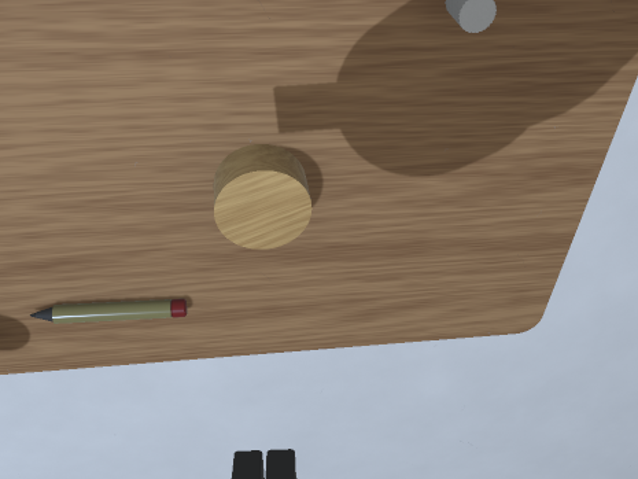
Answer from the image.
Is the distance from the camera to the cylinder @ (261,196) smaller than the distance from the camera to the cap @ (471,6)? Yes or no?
no

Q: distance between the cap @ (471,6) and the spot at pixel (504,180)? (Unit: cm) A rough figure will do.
around 11 centimetres

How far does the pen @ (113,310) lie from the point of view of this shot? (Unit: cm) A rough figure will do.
around 34 centimetres

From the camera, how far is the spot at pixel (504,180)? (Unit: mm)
around 333 millimetres

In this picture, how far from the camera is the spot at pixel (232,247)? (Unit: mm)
around 336 millimetres

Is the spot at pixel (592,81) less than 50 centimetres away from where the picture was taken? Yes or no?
yes

